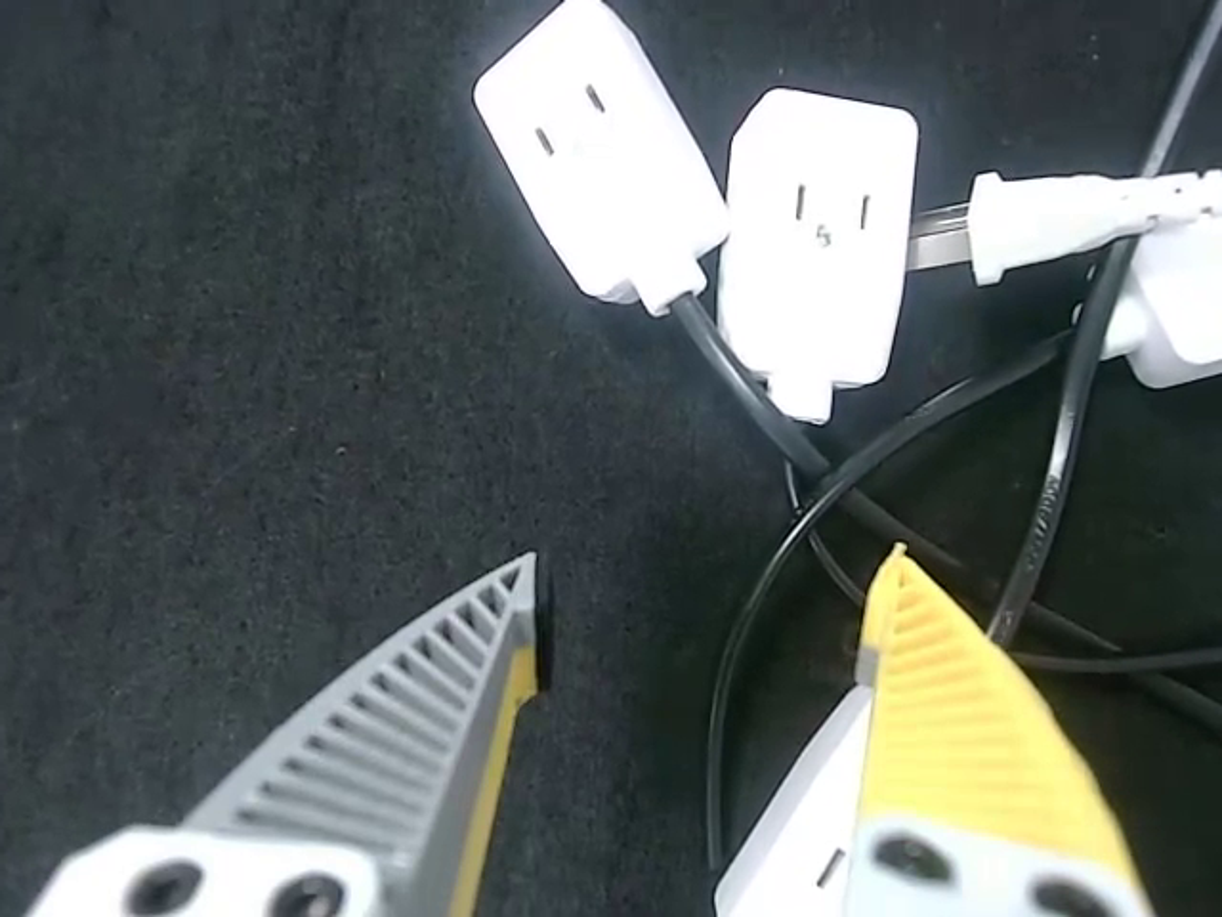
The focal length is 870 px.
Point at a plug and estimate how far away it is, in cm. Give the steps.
Location: (596, 144)
Opposite edges: (528, 206), (680, 119)
Span in pixels = √((680 - 528)² + (206 - 119)²) = 175 px
Actual span ≈ 3.2 cm
Depth = focal length × actual span / span in pixels = 870 × 3.2 / 175 = 15.9 cm
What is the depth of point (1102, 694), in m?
0.16
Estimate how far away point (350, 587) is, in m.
0.16
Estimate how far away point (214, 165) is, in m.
0.18
